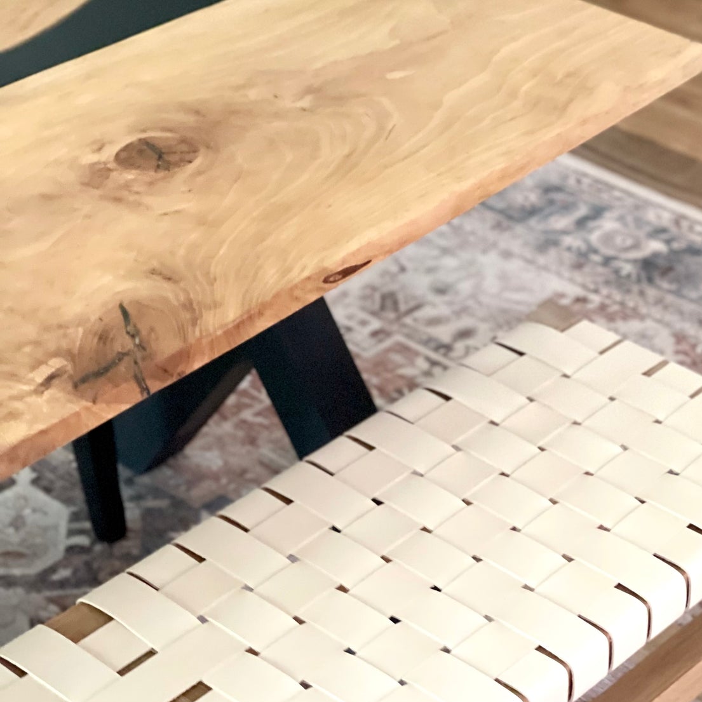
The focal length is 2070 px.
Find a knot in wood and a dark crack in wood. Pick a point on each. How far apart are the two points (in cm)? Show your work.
Knot in wood: at (157, 154), depth: about 198.4 cm
Dark crack in wood: at (135, 349), depth: about 175.8 cm
Difference in the image plane: about 20.0 cm
Depth difference = 198.4 - 175.8 = 22.6 cm
Distance = sqrt(difference in the image plane^2 + depth difference^2) = sqrt(20.0^2 + 22.6^2) = 30.2 cm
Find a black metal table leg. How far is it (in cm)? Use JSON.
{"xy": [309, 377], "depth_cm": 236.7}
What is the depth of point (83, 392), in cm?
172.2
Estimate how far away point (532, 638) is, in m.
1.904
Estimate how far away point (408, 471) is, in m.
2.082
